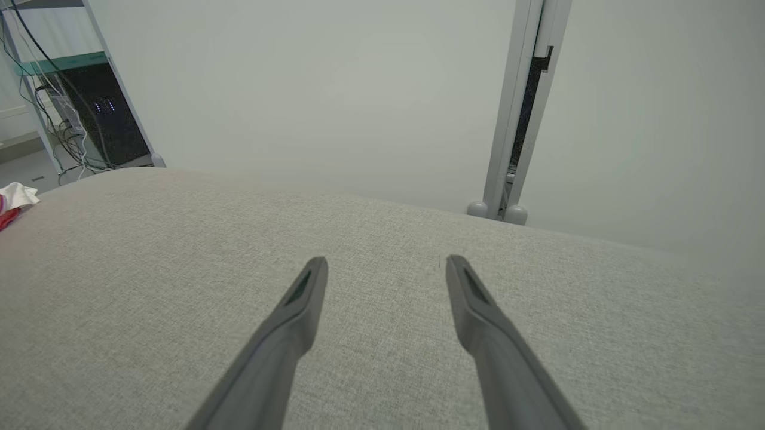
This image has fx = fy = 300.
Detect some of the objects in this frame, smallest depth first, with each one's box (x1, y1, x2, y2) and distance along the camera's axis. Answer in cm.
- white partition panel: [520, 0, 765, 280]; 42.2 cm
- white partition panel: [89, 0, 515, 212]; 53.8 cm

